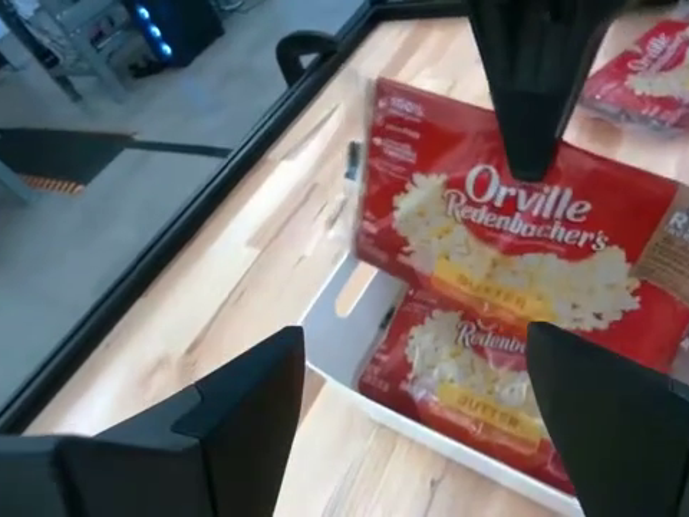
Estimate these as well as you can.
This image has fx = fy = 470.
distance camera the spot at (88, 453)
Looks like 39 mm.
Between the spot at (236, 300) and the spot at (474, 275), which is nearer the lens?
The spot at (474, 275), it seems.
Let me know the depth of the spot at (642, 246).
I'd estimate 194 mm.
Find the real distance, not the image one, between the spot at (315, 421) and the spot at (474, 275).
178 mm
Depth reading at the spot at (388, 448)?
307 mm from the camera.
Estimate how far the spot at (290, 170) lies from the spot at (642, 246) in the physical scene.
My estimate is 424 mm.
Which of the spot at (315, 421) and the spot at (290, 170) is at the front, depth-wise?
I'd say the spot at (315, 421).
